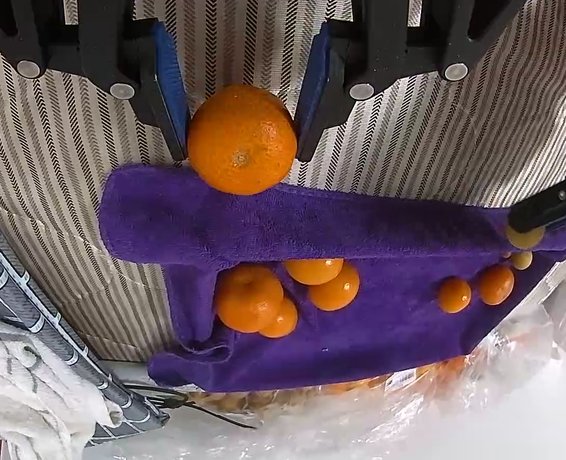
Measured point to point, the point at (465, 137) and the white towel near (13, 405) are 0.365 meters apart.
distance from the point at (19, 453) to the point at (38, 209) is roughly 0.212 meters
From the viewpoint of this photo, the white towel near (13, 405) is 0.151 meters away.
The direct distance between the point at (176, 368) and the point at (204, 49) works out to 0.256 meters.
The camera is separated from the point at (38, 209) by 0.143 meters.
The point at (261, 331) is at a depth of 0.210 meters.
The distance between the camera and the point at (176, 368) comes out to 0.260 meters.
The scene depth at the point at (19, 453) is 0.145 meters.
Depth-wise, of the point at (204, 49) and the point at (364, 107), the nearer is the point at (204, 49).
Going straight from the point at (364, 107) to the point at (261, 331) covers 0.153 meters.
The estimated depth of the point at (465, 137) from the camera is 0.165 meters.
